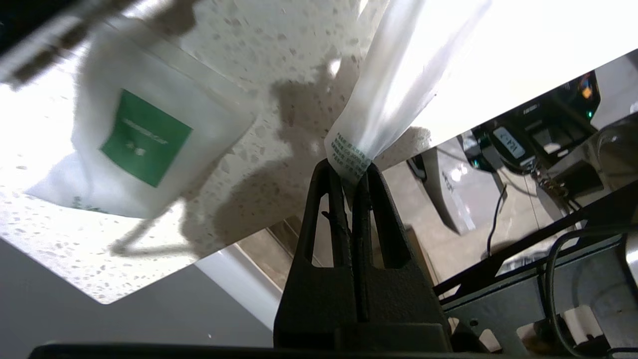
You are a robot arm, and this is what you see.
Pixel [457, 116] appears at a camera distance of 5.9 inches.
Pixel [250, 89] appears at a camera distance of 5.6 inches.
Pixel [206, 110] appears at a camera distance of 5.3 inches.
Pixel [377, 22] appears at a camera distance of 5.1 inches.
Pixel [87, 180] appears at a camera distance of 5.1 inches.
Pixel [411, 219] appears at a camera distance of 51.4 inches.
